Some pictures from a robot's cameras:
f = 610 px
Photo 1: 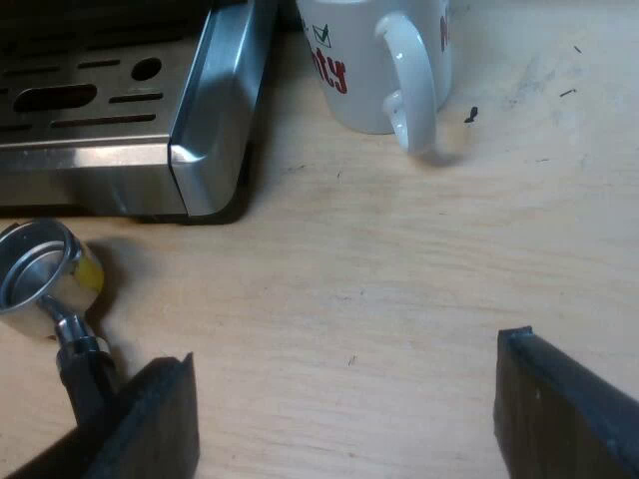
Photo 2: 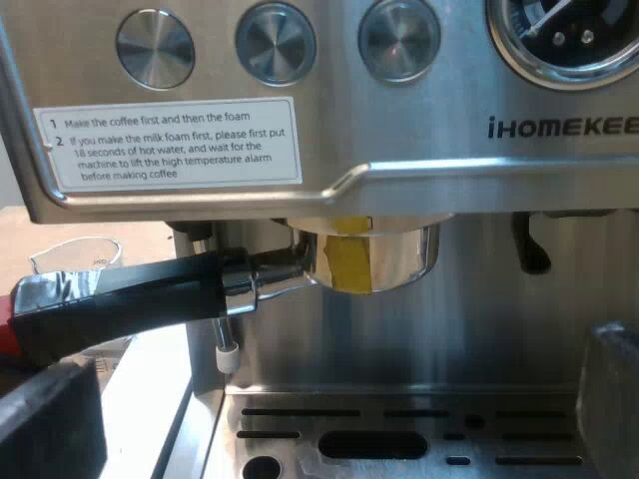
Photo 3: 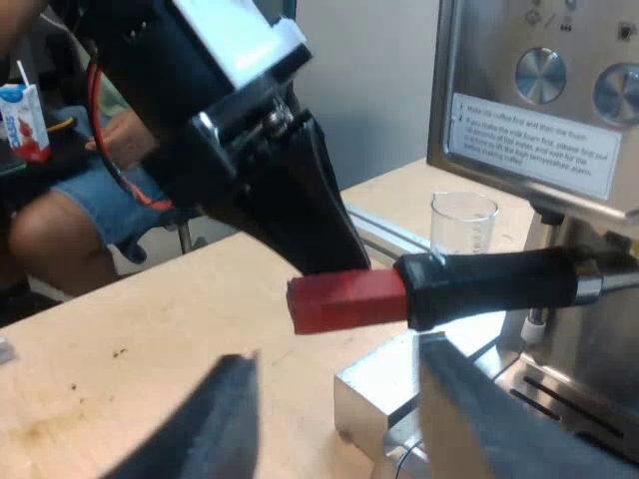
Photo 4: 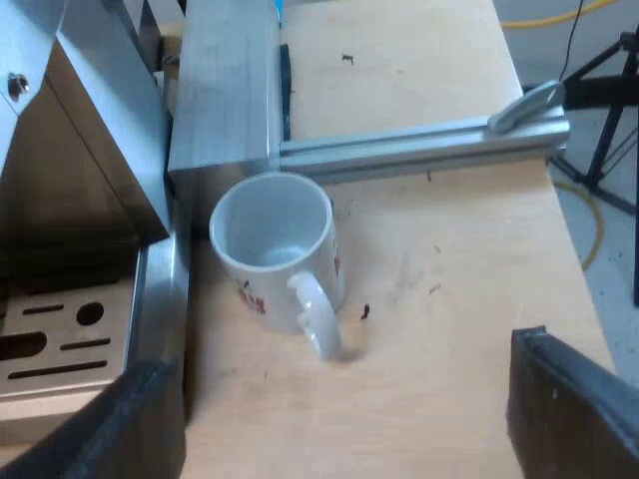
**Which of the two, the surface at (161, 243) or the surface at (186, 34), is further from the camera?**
surface at (186, 34)

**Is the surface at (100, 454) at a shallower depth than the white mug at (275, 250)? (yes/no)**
yes

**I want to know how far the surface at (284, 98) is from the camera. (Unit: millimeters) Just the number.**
594

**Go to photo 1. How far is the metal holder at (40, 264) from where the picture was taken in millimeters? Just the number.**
344

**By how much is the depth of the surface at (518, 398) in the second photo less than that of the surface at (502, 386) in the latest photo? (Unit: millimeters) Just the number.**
70

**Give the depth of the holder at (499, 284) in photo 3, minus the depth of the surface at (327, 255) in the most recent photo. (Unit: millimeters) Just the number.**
-114

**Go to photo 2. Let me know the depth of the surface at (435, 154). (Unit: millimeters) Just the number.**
165

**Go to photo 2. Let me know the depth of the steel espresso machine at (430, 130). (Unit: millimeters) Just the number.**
162

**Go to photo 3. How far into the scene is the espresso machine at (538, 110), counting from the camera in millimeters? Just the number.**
225

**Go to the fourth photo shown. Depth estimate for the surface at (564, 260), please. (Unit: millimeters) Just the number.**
458

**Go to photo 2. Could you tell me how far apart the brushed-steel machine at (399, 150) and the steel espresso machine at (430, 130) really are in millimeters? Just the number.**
9

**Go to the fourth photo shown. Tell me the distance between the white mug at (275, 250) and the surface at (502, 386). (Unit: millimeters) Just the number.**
188

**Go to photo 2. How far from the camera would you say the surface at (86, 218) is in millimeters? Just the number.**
181

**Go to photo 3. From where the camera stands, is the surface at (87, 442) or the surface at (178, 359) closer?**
surface at (87, 442)

